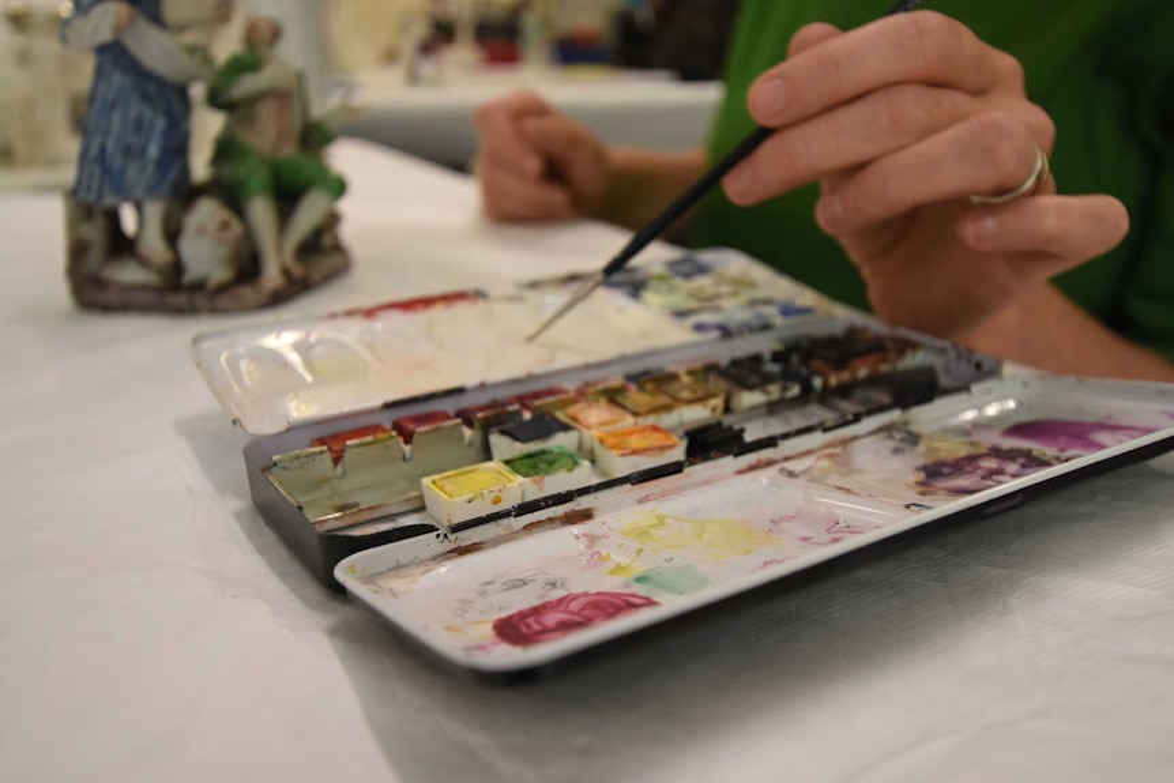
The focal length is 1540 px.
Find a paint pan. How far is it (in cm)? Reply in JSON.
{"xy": [470, 492], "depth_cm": 28.5}
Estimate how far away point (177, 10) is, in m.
0.389
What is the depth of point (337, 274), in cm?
45.7
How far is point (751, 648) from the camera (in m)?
0.267
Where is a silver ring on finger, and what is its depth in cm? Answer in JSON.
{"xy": [1026, 187], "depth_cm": 33.9}
